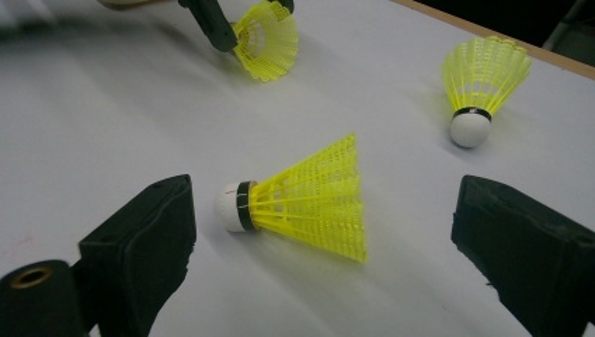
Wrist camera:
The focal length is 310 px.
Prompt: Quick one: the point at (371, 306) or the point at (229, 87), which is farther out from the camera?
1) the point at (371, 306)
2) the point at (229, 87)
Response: 2

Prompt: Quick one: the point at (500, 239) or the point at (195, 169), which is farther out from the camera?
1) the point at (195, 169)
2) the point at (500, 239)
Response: 1

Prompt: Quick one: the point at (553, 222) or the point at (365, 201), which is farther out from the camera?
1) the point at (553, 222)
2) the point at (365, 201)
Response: 2

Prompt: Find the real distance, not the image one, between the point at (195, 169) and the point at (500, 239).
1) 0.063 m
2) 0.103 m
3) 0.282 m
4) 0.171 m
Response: 4

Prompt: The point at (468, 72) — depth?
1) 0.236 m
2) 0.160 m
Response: 1

